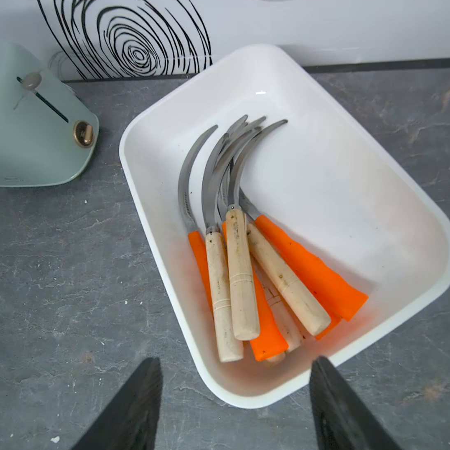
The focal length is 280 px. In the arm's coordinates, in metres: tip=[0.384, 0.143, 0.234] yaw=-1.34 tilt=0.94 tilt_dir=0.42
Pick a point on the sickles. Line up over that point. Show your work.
Sickles: pixel (233, 267)
Spot straight below the gripper: (286, 365)
Gap right in the image: about -0.043 m
Gap up in the image: about 0.079 m
Image right, in the arm's axes = (cos(yaw), sin(yaw)) = (cos(-1.34), sin(-1.34)) = (0.229, -0.973)
Image up, in the arm's axes = (-sin(yaw), cos(yaw)) = (0.973, 0.229)
Move = gap right * image right + gap up * image up = -0.043 * (0.229, -0.973) + 0.079 * (0.973, 0.229) = (0.067, 0.060) m
New position = tip + move = (0.384, 0.143) + (0.067, 0.060) = (0.451, 0.203) m
Distance to move = sqrt(0.067^2 + 0.060^2) = 0.090 m
Lined up before moving (within 0.02 m)? 0.090 >= 0.02, so no
